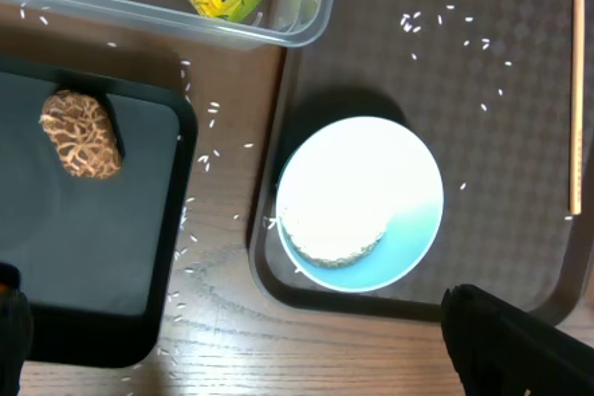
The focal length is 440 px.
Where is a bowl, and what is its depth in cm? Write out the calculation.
Pixel: (364, 163)
Opposite edges: (359, 117), (359, 291)
Span in the image = 291 - 117 = 174 px
Real span: about 12.2 cm
Depth = focal length * real span / span in the image = 440 * 12.2 / 174 = 30.9 cm
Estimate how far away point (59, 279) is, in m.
0.310
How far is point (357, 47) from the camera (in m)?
0.329
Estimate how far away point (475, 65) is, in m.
0.346
